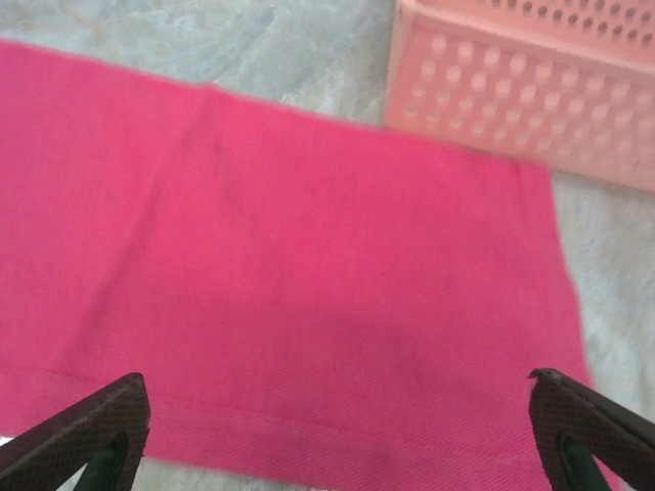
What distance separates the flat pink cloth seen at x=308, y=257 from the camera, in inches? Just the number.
8
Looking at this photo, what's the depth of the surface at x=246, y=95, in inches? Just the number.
11
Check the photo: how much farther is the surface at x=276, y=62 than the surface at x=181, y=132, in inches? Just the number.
2
